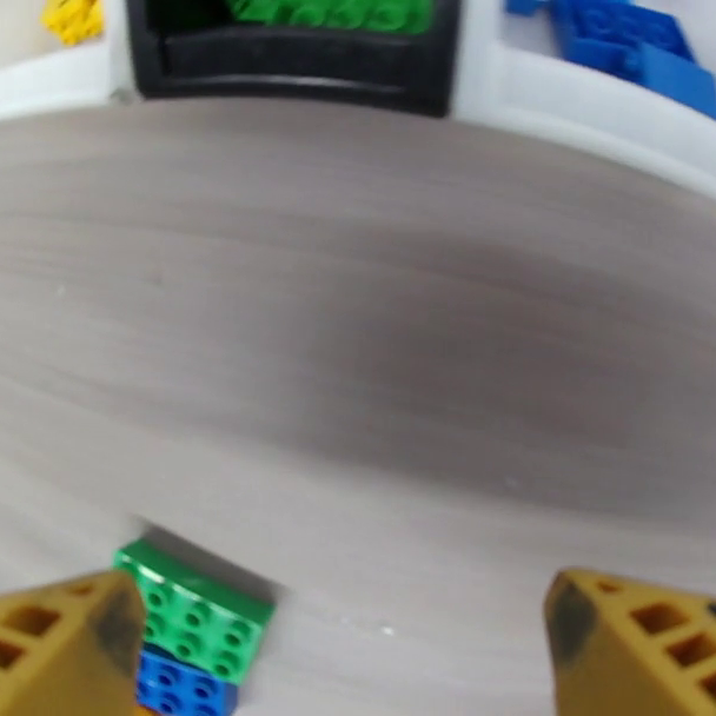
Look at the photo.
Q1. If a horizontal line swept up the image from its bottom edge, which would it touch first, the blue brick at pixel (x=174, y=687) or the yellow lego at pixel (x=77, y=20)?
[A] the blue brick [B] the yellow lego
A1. A

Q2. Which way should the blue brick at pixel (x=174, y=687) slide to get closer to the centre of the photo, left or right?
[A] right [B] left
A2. A

